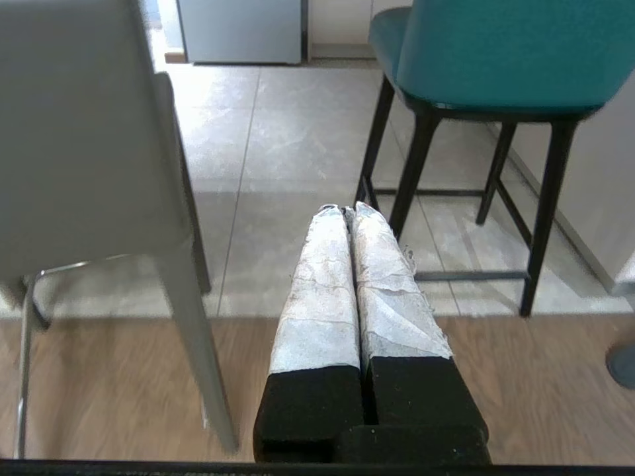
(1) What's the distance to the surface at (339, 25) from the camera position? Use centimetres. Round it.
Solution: 232 cm
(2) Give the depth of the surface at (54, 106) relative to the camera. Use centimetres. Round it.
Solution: 33 cm
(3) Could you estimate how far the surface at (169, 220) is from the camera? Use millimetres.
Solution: 434 mm
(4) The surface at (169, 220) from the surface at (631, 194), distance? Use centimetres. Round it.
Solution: 102 cm
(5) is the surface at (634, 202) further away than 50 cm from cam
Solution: yes
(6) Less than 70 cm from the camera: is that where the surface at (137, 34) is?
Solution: yes
